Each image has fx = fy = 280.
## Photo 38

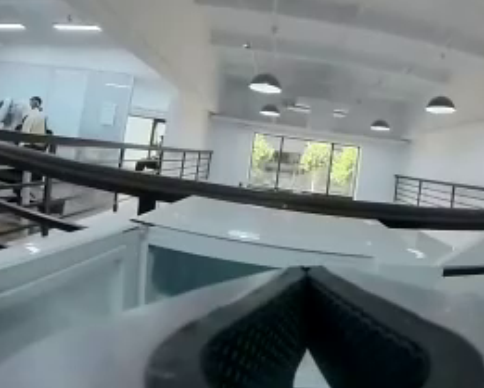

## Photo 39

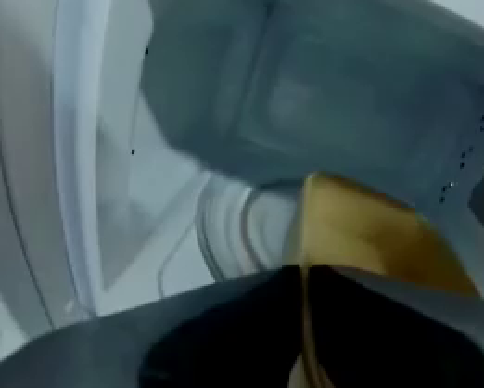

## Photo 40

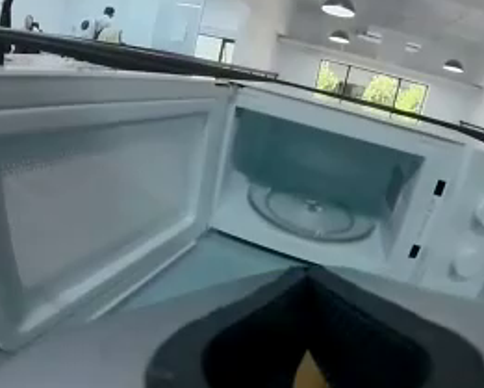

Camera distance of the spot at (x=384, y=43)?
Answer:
4.94 metres
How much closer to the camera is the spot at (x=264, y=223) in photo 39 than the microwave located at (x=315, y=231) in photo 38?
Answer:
0.24 metres
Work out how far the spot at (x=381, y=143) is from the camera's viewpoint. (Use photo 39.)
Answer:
0.32 metres
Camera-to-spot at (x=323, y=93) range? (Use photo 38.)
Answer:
5.78 metres
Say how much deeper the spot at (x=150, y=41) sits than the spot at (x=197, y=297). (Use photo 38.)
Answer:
3.26 metres
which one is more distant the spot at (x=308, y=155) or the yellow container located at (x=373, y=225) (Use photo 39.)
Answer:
The spot at (x=308, y=155)
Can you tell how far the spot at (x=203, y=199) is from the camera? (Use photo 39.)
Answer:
0.24 metres
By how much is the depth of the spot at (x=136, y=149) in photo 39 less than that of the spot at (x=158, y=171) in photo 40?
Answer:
0.15 metres
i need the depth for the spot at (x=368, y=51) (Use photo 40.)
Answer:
5.23 metres
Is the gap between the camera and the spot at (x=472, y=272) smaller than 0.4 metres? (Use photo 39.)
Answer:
Yes
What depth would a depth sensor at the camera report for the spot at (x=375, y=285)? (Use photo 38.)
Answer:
0.09 metres
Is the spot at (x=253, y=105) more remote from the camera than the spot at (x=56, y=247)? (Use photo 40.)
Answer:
Yes
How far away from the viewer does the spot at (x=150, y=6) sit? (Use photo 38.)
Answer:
3.03 metres
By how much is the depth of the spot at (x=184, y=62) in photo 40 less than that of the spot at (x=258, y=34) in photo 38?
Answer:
3.83 metres
